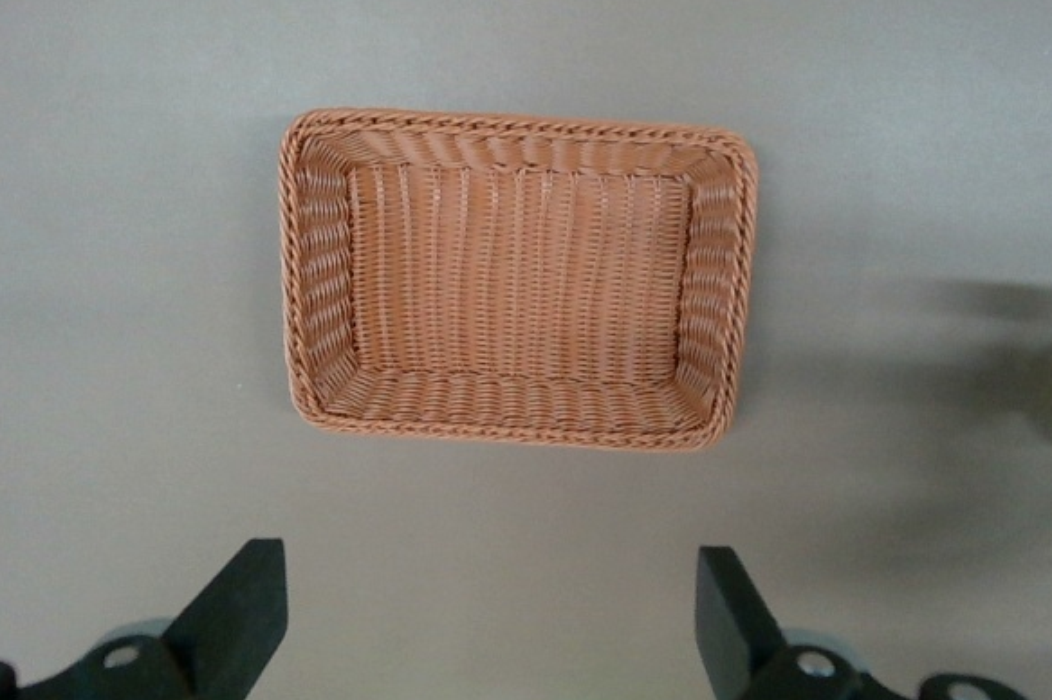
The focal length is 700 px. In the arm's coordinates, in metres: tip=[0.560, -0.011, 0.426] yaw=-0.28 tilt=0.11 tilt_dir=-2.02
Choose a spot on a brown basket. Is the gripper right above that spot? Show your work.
Brown basket: at (500, 276)
Where the gripper would land: (533, 294)
Gap right in the picture ≈ -0.026 m
Gap up in the picture ≈ 0.015 m
Picture right, in the arm's axes = (cos(yaw), sin(yaw)) = (cos(-0.28), sin(-0.28)) = (0.961, -0.276)
Picture up, in the arm's axes = (-sin(yaw), cos(yaw)) = (0.276, 0.961)
Move = gap right × picture right + gap up × picture up = -0.026 × (0.961, -0.276) + 0.015 × (0.276, 0.961) = (-0.021, 0.022) m
Goal = tip + move = (0.560, -0.011) + (-0.021, 0.022) = (0.539, 0.011) m
Distance to move = √((-0.021)² + 0.022²) = 0.030 m
Lined up (within 0.02 m)? 0.030 ≥ 0.02, so no
